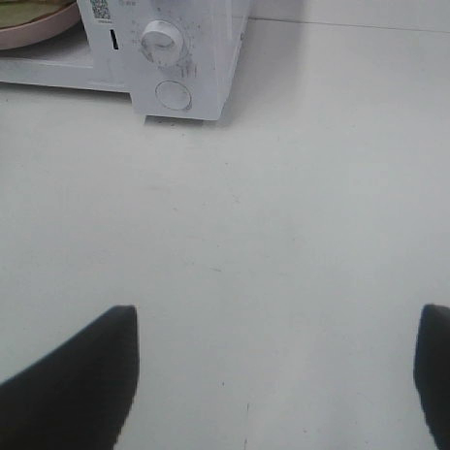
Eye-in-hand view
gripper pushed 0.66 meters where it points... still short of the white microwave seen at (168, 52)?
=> No.
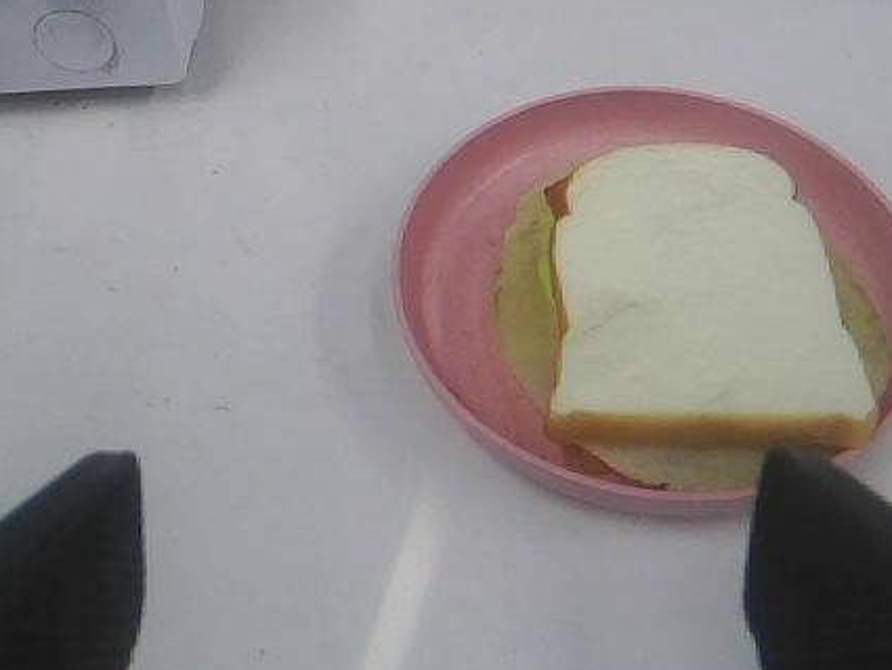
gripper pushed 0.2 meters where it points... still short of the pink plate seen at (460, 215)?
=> Yes.
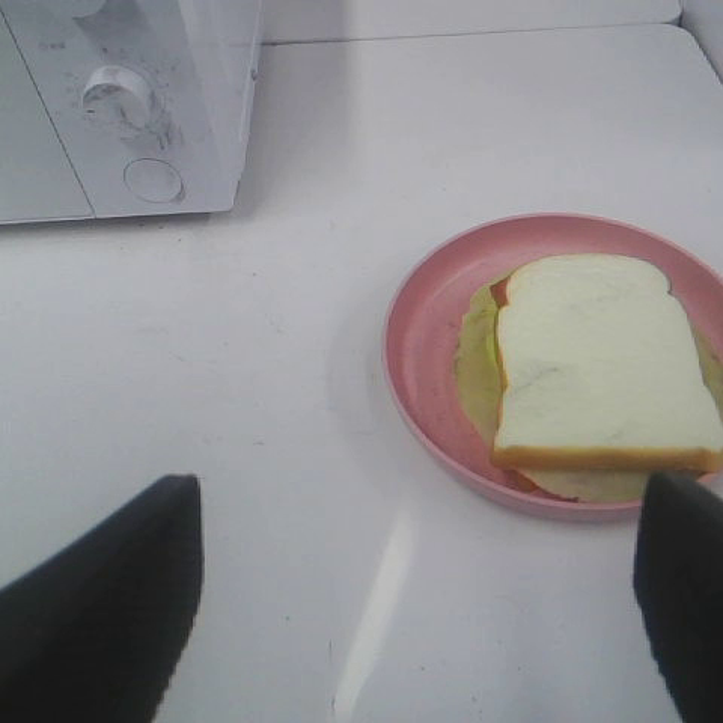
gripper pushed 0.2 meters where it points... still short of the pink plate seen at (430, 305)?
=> Yes.
